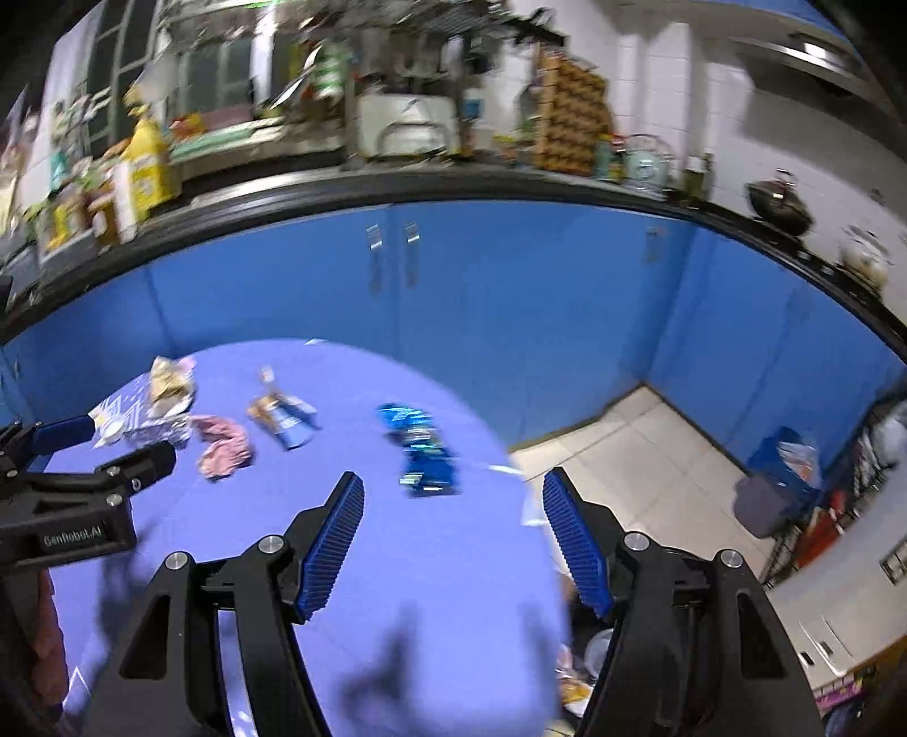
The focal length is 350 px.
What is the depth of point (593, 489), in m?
0.953
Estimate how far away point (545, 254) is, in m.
0.661
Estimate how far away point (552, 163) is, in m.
0.955
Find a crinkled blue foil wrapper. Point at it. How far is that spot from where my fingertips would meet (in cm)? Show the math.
Where the fingertips would meet: pixel (455, 480), depth ≈ 12.9 cm
Crinkled blue foil wrapper: pixel (429, 471), depth ≈ 25.5 cm
Ahead = object depth - fingertip depth = 25.5 - 12.9 = 12.6 cm
Right of the fingertips ≈ -1.8 cm
Down from the fingertips ≈ 2.9 cm
Distance = √(ahead² + right² + down²) = √(12.6² + (-1.8)² + 2.9²) = 13.1 cm
